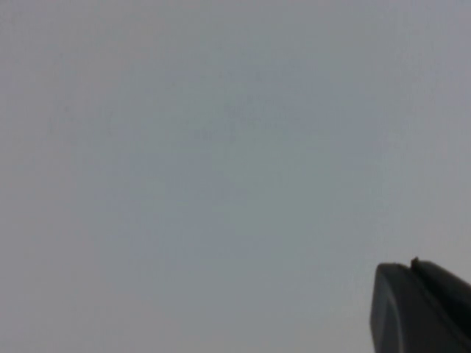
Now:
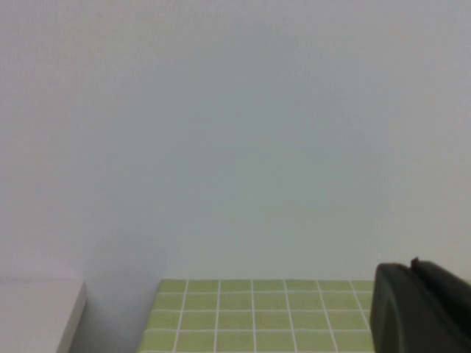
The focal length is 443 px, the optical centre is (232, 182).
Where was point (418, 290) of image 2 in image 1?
on the gripper
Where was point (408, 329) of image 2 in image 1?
on the gripper
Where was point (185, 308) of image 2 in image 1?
out of view
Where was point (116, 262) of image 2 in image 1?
out of view
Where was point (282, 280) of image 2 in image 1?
out of view
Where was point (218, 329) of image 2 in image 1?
out of view
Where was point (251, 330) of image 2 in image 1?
out of view
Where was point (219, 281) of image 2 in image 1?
out of view
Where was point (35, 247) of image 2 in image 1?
out of view
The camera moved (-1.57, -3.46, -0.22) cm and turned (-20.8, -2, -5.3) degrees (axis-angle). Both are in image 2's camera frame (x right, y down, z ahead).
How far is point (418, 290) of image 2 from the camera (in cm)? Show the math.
Same point in image 1: it moves with the camera, so can't triangulate
Depth: about 9.3 cm
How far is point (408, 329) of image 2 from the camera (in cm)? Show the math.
Same point in image 1: it moves with the camera, so can't triangulate
Depth: about 7.9 cm
